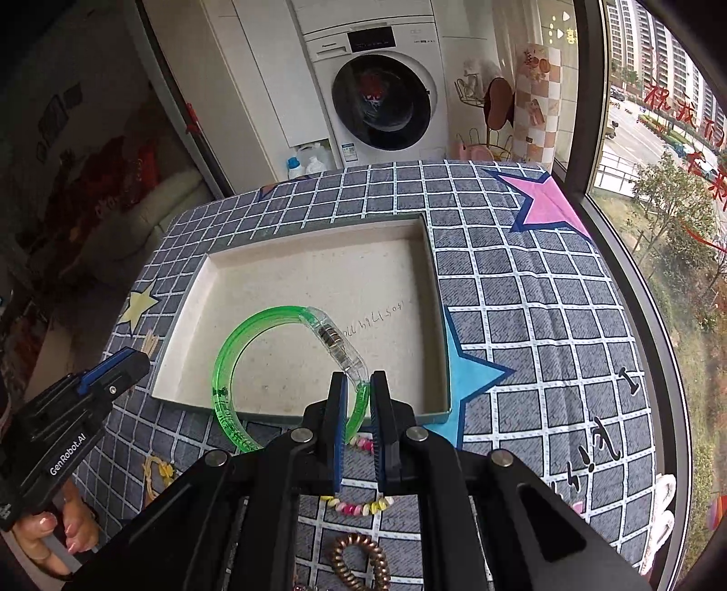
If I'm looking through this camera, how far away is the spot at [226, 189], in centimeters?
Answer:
Roughly 116.2 cm
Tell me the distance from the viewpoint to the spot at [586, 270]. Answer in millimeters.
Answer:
Roughly 236 mm
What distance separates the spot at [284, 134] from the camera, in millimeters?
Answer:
Roughly 1269 mm
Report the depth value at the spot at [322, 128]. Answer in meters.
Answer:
Roughly 1.231 m
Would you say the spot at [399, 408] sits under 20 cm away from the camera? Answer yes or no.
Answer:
Yes
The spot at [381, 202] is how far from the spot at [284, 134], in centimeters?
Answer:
Roughly 128.0 cm
